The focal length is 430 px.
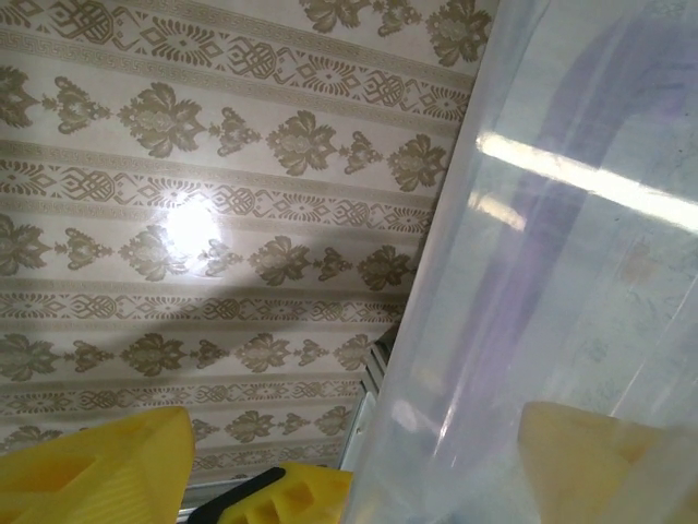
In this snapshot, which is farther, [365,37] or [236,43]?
[365,37]

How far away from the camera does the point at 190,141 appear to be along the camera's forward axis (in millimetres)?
407

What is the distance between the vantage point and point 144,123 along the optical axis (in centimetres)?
38.7

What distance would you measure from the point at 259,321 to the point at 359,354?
0.534 ft

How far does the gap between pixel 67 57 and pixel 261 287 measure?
0.289m

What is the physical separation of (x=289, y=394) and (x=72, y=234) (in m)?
0.352

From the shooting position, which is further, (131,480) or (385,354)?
(385,354)

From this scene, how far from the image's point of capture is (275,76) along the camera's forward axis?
0.401m

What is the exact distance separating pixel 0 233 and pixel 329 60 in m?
0.352

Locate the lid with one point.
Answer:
(567, 219)

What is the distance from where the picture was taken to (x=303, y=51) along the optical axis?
1.304 feet

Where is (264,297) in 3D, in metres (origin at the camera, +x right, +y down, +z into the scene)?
(-0.107, 0.044, 0.523)

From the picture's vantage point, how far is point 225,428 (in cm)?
61.6

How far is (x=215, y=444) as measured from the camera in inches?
24.67

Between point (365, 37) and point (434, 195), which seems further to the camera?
point (434, 195)

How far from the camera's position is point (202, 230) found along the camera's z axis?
1.494ft

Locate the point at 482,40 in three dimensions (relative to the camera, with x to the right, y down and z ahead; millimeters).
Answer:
(137, -232, 444)

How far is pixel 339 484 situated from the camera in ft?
0.542
